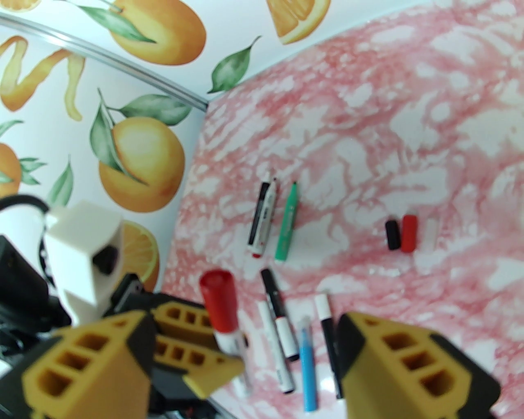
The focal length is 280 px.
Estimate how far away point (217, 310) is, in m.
0.13
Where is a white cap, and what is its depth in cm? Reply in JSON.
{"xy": [321, 298], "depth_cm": 29.8}
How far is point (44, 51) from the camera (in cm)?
52.6
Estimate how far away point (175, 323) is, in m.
0.16
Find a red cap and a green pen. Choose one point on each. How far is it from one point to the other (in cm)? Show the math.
Red cap: at (217, 284), depth ≈ 12.7 cm
Green pen: at (286, 230), depth ≈ 37.9 cm
Gap in the image plane ≈ 7.0 cm
Depth gap = 37.9 - 12.7 = 25.2 cm
Total distance = √(gap in the image plane² + depth gap²) = √(7.0² + 25.2²) = 26.2 cm
